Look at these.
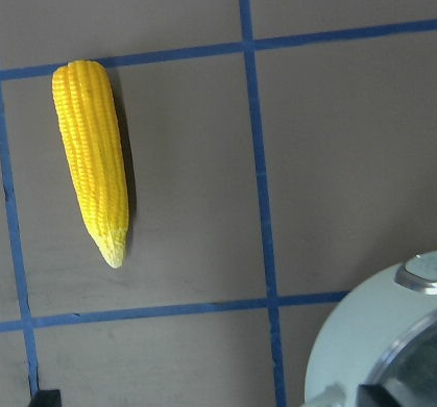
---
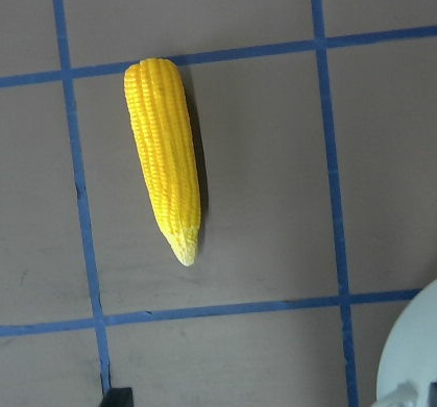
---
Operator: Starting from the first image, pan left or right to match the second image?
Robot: left
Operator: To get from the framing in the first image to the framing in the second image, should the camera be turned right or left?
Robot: left
